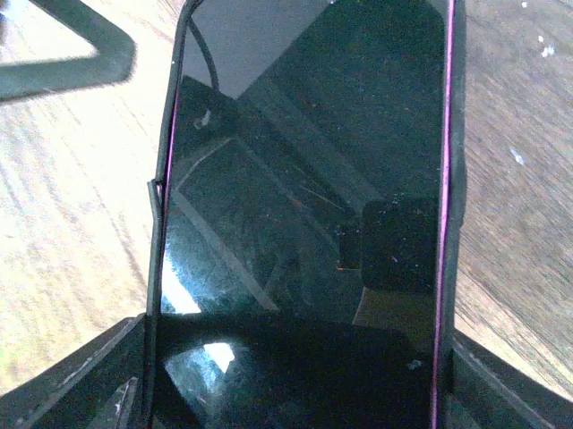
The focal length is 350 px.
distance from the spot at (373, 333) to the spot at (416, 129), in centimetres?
4.6 cm
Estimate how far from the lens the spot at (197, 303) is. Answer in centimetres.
Roughly 8.6 cm from the viewpoint.
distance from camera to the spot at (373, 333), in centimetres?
It's roughly 7.6 cm from the lens.
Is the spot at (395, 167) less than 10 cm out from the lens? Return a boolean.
True
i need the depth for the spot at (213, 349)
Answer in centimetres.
The camera is 8.4 cm from the spot at (213, 349).
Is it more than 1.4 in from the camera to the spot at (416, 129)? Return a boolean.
True
